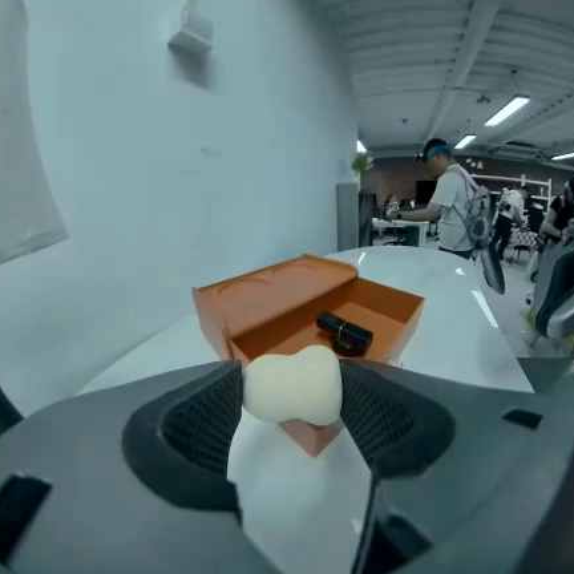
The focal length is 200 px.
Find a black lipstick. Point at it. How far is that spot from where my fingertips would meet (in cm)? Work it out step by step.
Where the fingertips would meet: at (303, 354), depth ≈ 11.0 cm
Black lipstick: at (344, 327), depth ≈ 23.8 cm
Ahead = object depth - fingertip depth = 23.8 - 11.0 = 12.8 cm
Right of the fingertips ≈ 6.0 cm
Down from the fingertips ≈ 2.8 cm
Distance = sqrt(ahead^2 + right^2 + down^2) = sqrt(12.8^2 + 6.0^2 + 2.8^2) = 14.4 cm
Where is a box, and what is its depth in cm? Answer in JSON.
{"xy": [307, 311], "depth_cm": 28.4}
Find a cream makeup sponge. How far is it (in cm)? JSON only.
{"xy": [294, 387], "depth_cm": 8.8}
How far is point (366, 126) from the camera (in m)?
3.64
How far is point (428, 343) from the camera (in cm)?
24.4
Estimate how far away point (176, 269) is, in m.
0.34
